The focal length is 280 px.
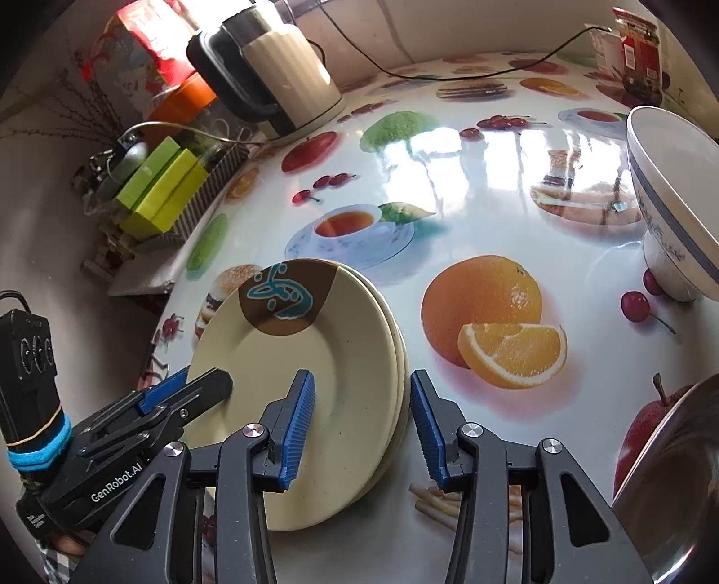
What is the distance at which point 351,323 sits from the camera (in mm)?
126

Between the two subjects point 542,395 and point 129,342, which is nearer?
point 542,395

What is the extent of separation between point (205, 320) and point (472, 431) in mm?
247

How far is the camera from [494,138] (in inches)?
7.20

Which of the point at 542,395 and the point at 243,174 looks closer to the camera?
the point at 542,395

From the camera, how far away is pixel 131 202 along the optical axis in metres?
0.331

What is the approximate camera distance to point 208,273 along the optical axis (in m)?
0.276

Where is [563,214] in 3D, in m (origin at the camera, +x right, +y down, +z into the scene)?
(0.125, -0.056, 0.129)

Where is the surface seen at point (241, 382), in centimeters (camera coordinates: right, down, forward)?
(-7.0, 4.6, 15.1)

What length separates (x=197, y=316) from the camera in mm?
250

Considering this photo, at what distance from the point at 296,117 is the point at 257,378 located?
14.06 inches

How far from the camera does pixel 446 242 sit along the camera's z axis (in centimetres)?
15.8

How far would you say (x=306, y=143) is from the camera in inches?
12.86

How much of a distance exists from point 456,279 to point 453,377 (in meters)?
0.054

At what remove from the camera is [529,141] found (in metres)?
0.165

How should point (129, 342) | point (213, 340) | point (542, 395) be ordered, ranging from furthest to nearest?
1. point (129, 342)
2. point (213, 340)
3. point (542, 395)

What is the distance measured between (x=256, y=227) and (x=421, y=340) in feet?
0.703
